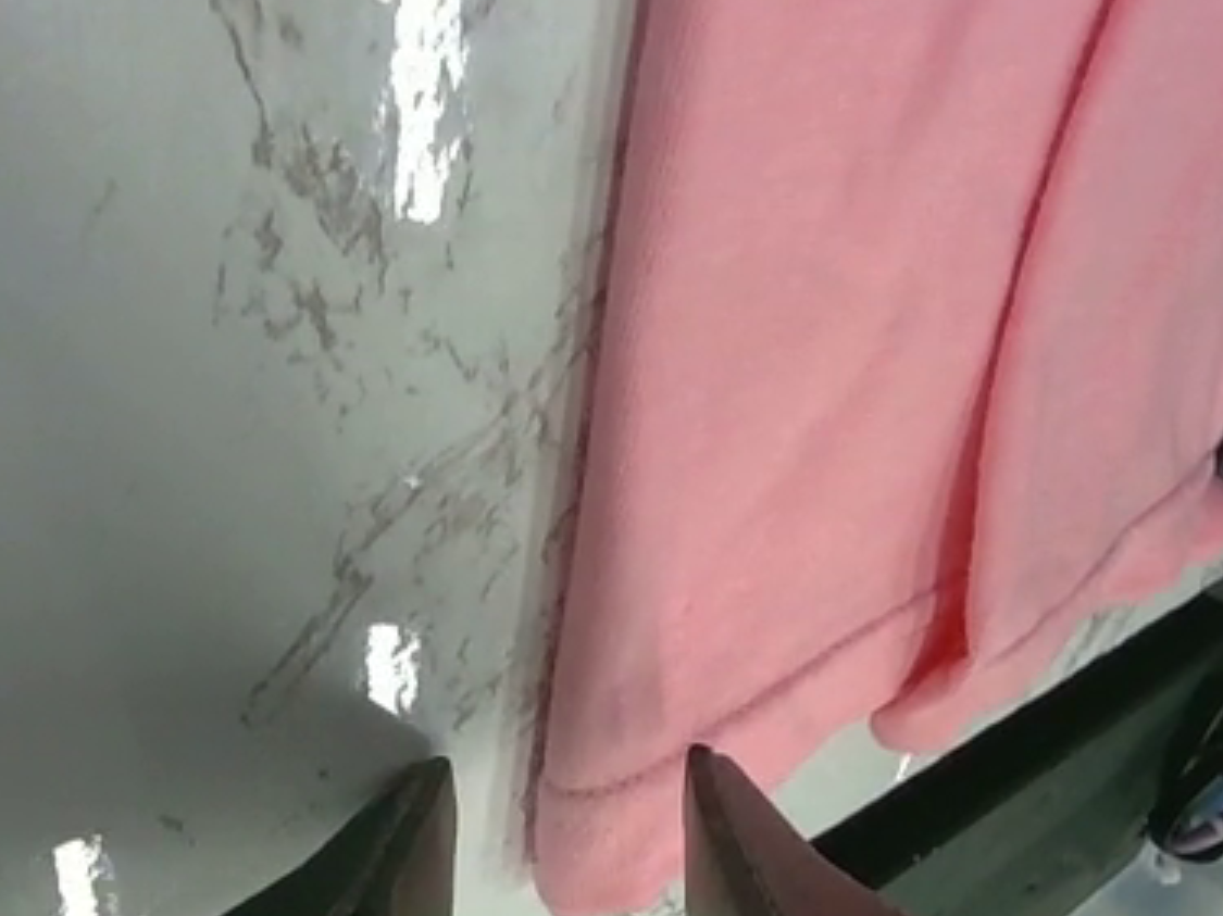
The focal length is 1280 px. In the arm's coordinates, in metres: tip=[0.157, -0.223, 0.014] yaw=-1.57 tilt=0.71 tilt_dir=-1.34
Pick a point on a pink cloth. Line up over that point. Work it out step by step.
Pink cloth: pixel (1035, 145)
Spot straight below the gripper: (503, 733)
Error right in the picture ≈ 0.081 m
Error up in the picture ≈ 0.053 m
Picture right, in the arm's axes = (cos(yaw), sin(yaw)) = (cos(-1.57), sin(-1.57)) = (0.001, -1.000)
Picture up, in the arm's axes = (-sin(yaw), cos(yaw)) = (1.000, 0.001)
Move = error right * picture right + error up * picture up = 0.081 * (0.001, -1.000) + 0.053 * (1.000, 0.001) = (0.053, -0.081) m
Target = tip + move = (0.157, -0.223) + (0.053, -0.081) = (0.210, -0.304) m
Distance to move = sqrt(0.053^2 + (-0.081)^2) = 0.097 m
Lined up before the move (within 0.02 m)? 0.097 >= 0.02, so no
